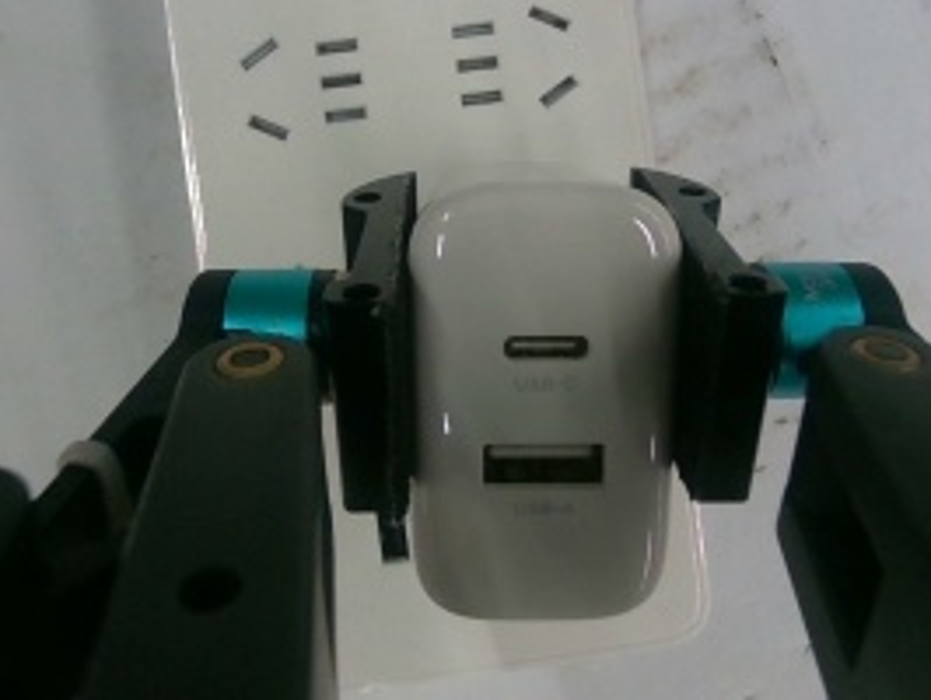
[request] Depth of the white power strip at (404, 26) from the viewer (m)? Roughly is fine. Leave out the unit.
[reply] 0.14
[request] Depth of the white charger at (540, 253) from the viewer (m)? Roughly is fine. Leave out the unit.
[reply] 0.09
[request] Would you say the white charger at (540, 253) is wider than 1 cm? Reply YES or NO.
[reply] YES
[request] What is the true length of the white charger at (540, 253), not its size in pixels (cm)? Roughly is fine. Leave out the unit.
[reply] 6
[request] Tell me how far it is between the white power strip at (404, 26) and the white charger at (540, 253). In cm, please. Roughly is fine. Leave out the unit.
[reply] 7
